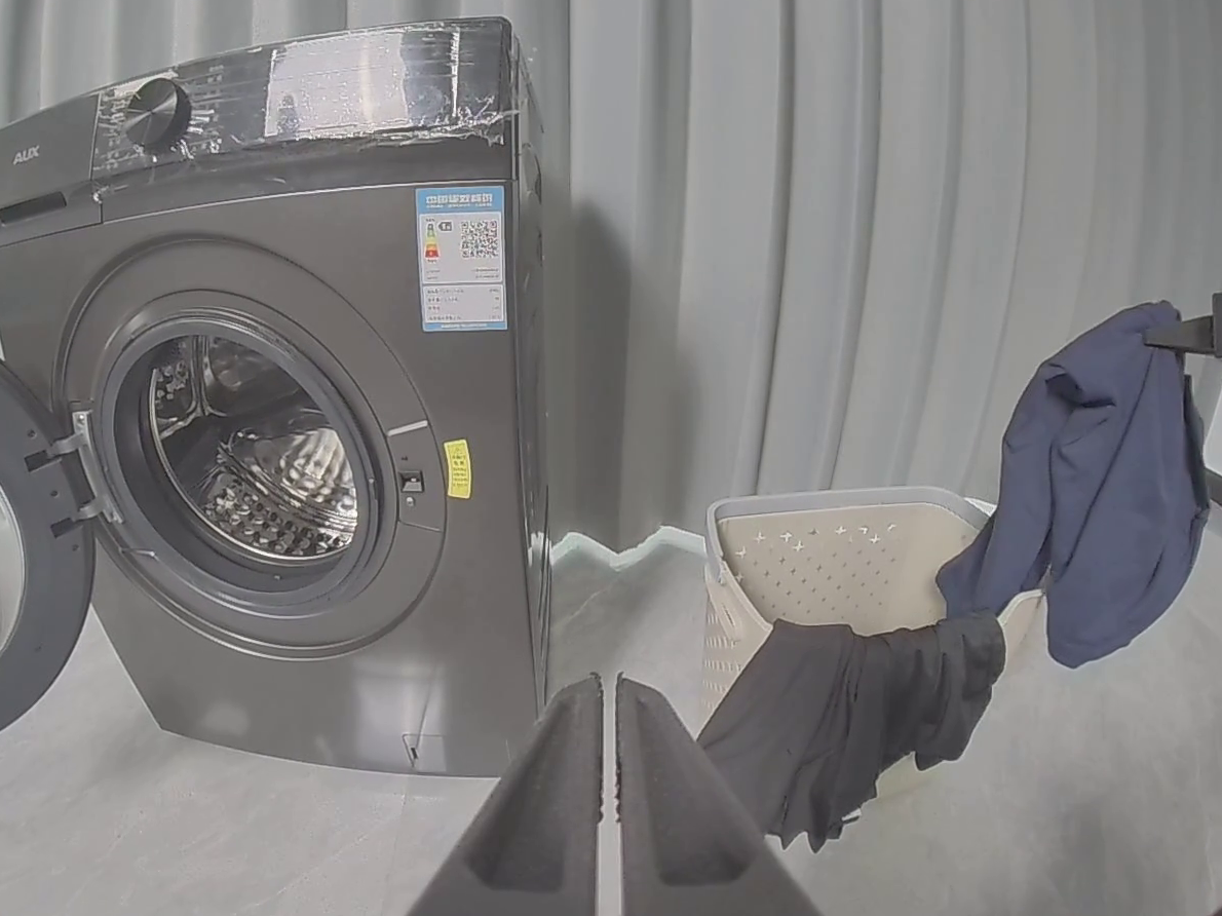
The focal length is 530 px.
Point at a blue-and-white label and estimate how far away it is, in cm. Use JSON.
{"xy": [464, 264], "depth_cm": 39.5}
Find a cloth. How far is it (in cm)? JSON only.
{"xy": [827, 708], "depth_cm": 40.9}
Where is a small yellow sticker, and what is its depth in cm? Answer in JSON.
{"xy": [457, 450], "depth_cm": 44.7}
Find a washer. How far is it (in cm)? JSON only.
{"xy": [265, 269], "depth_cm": 39.4}
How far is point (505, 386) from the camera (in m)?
0.432
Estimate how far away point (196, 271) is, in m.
0.391
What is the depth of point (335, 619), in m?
0.512
